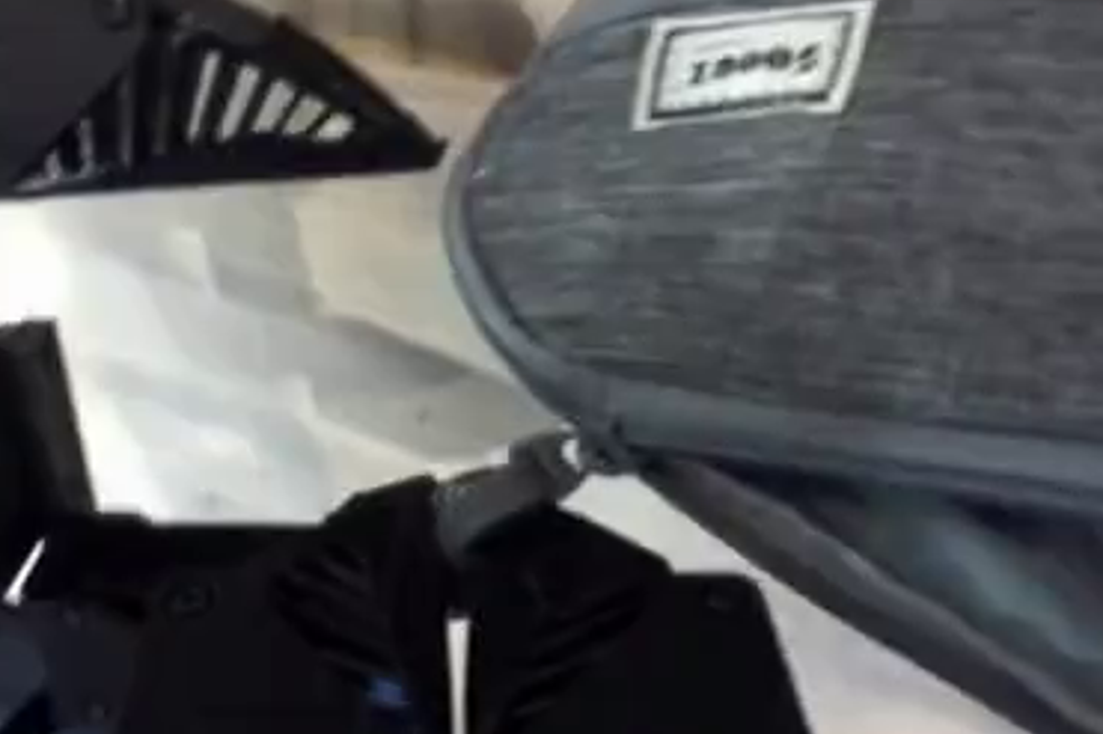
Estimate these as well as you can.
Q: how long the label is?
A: 3.6 centimetres
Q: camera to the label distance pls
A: 17.2 centimetres
